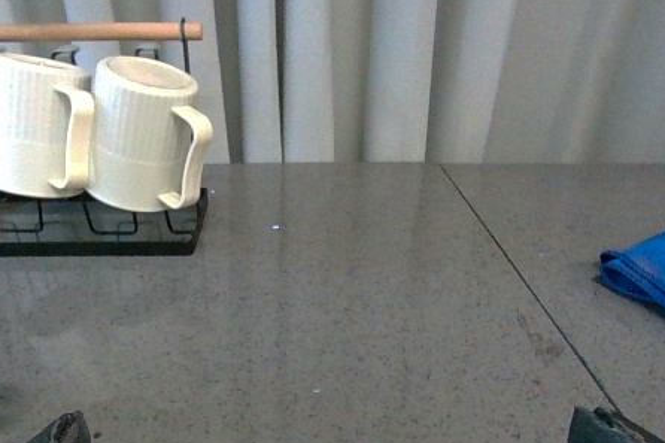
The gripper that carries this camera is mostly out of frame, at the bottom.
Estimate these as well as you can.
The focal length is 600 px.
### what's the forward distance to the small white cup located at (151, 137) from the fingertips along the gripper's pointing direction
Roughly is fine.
Along where the gripper points, the separation between its tips and the small white cup located at (151, 137) is 357 mm.

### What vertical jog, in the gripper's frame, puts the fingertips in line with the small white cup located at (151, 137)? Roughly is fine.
In the gripper's frame, the vertical correction needed to align with the small white cup located at (151, 137) is 51 mm down.

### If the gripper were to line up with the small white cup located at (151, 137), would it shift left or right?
From the hand's current position, the small white cup located at (151, 137) is to the left.

